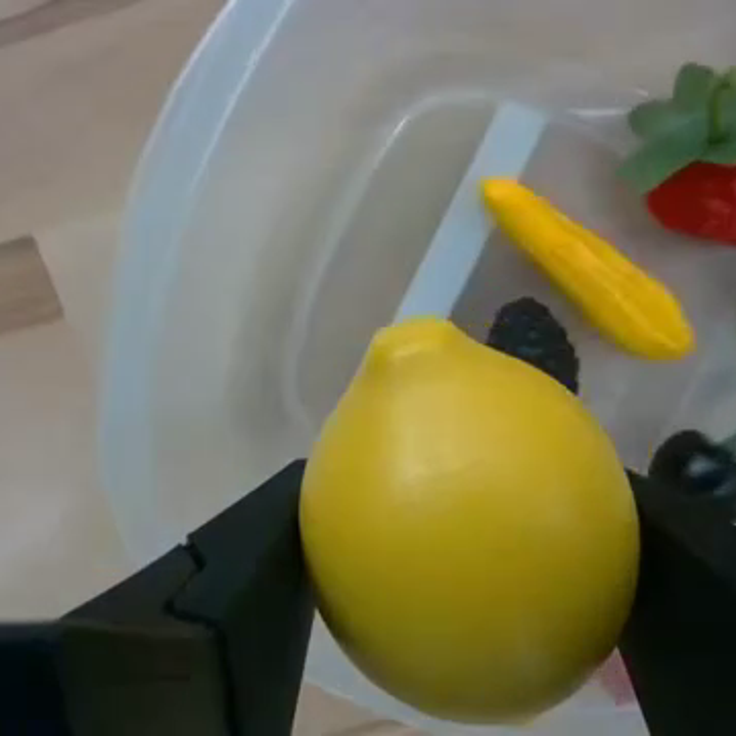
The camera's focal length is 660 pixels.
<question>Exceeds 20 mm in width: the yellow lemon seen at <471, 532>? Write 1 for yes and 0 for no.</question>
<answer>1</answer>
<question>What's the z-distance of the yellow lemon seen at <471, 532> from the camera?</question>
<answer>approx. 78 mm</answer>
